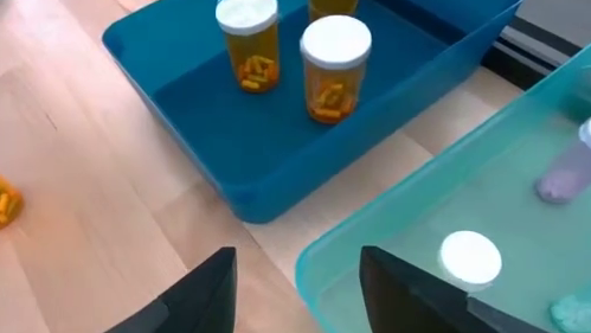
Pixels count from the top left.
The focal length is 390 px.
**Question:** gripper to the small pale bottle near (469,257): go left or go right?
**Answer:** Right.

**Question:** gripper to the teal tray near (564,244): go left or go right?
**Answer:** Right.

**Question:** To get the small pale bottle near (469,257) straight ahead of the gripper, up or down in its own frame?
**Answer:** Down.

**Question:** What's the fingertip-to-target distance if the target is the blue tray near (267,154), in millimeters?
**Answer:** About 194 mm.

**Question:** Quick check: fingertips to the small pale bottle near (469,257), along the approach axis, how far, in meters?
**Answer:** About 0.061 m.

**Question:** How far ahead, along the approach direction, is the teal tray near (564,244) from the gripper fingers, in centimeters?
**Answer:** About 11.9 cm.

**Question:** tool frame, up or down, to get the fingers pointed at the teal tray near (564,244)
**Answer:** Down.

